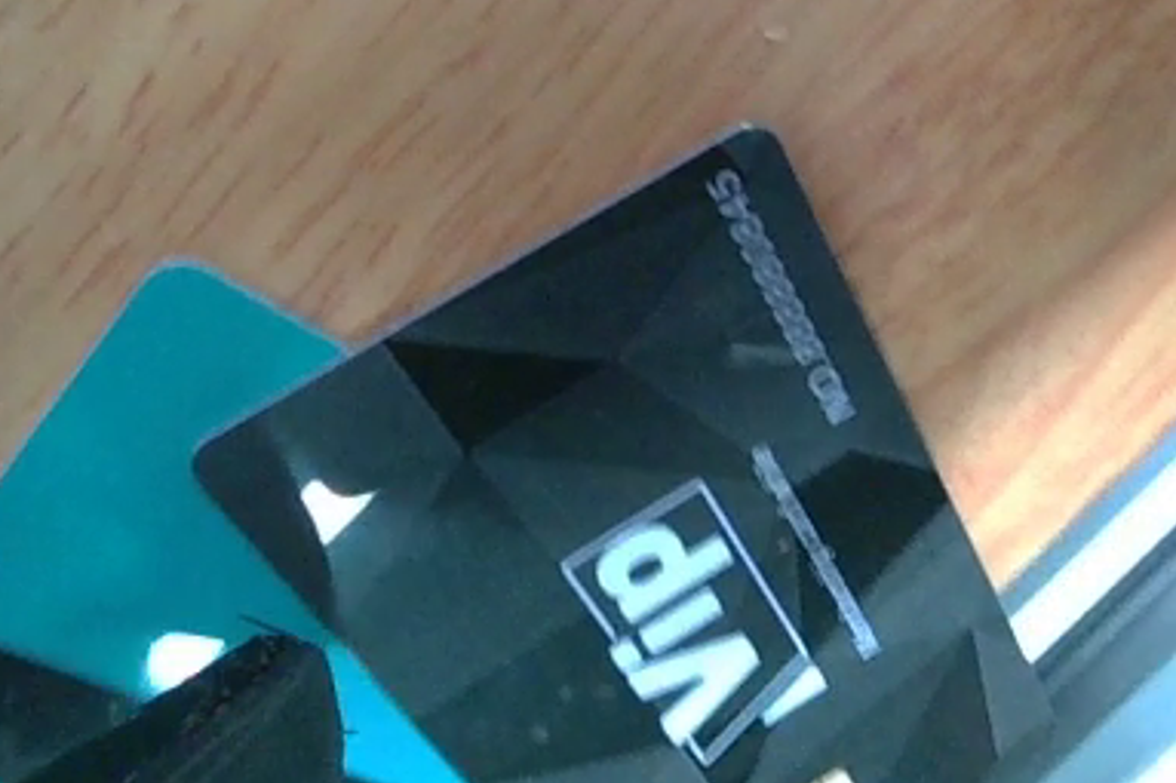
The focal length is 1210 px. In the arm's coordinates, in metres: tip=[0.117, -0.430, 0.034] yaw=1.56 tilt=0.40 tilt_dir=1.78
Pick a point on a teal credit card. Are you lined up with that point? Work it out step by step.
Teal credit card: at (93, 581)
Spot straight below the gripper: (683, 571)
Error right in the image ≈ -0.048 m
Error up in the image ≈ 0.009 m
Image right, in the arm's axes = (cos(yaw), sin(yaw)) = (cos(1.56), sin(1.56)) = (0.011, 1.000)
Image up, in the arm's axes = (-sin(yaw), cos(yaw)) = (-1.000, 0.011)
Move = error right · image right + error up · image up = -0.048 · (0.011, 1.000) + 0.009 · (-1.000, 0.011) = (-0.010, -0.048) m
Goal = tip + move = (0.117, -0.430) + (-0.010, -0.048) = (0.107, -0.478) m
Length of the move = √((-0.010)² + (-0.048)²) = 0.049 m
Lined up (within 0.02 m)? 0.049 ≥ 0.02, so no
